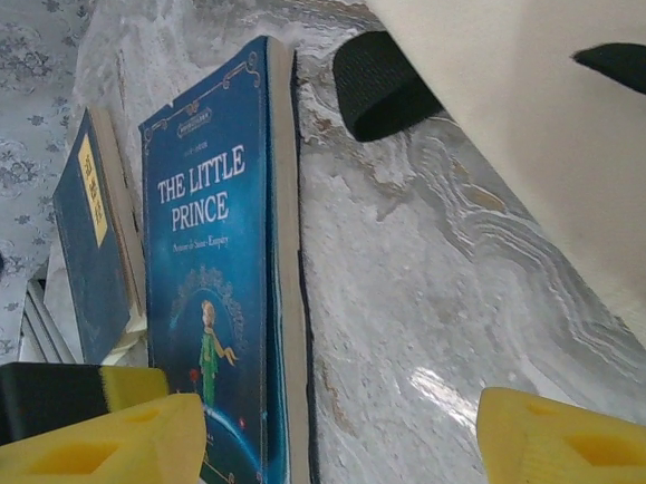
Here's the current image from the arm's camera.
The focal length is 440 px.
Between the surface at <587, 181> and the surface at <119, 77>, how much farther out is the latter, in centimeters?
Approx. 25.7 cm

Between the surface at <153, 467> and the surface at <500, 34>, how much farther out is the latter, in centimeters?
Approx. 3.3 cm

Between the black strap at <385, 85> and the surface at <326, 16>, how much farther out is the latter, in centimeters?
Approx. 5.3 cm

